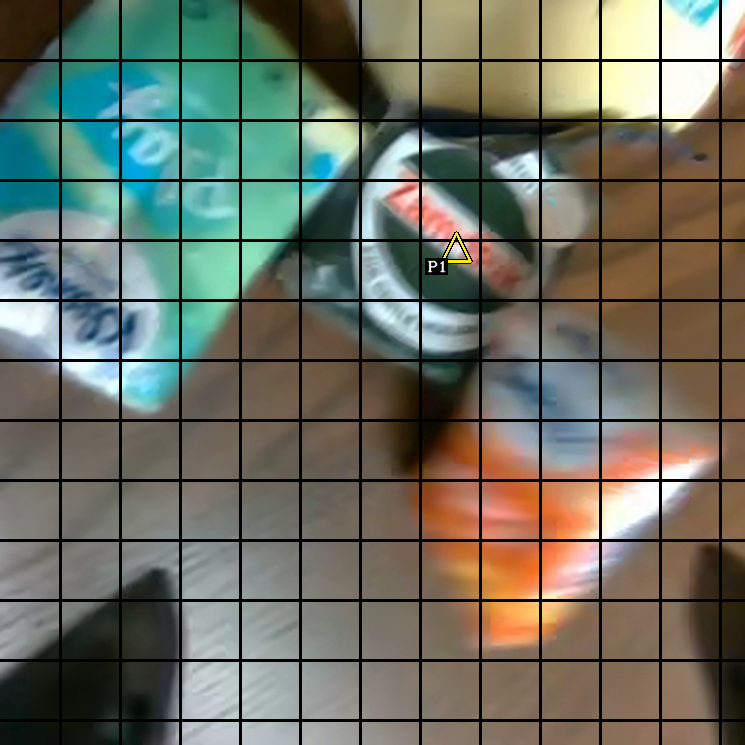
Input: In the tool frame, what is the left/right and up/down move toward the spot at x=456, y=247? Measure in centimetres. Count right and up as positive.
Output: 0.8, 3.2
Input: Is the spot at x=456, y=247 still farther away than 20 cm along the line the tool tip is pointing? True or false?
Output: False
